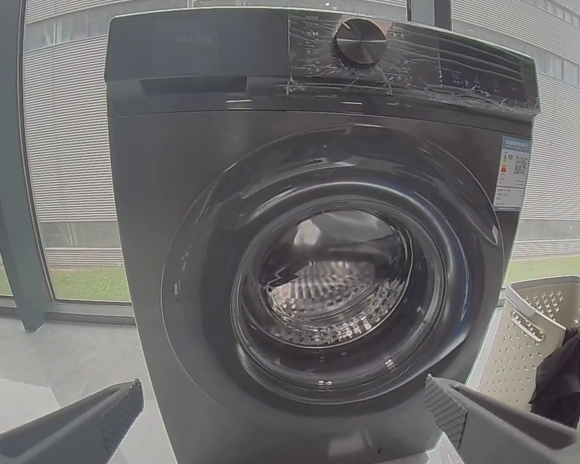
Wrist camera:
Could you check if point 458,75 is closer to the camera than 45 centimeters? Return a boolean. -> True
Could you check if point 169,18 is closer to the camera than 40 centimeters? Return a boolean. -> True
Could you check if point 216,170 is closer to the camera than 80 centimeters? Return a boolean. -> True
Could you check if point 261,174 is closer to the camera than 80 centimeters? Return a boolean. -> True
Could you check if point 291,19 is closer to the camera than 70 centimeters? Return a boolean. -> True
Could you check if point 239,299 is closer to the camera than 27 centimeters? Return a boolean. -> False
